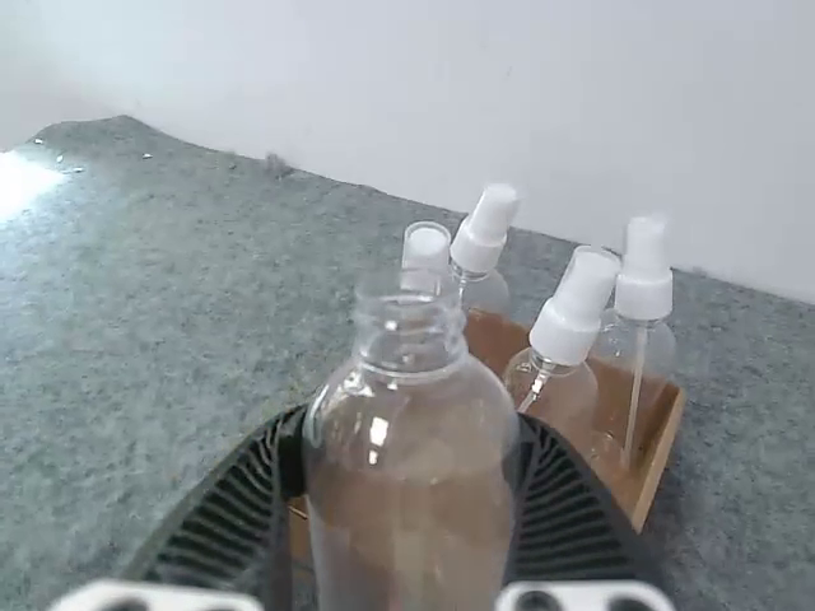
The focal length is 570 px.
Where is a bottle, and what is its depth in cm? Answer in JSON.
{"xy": [411, 425], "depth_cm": 10.8}
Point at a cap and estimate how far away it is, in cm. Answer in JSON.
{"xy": [567, 325], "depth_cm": 21.5}
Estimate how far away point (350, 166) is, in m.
0.549
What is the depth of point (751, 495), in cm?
30.1
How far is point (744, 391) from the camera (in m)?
0.356
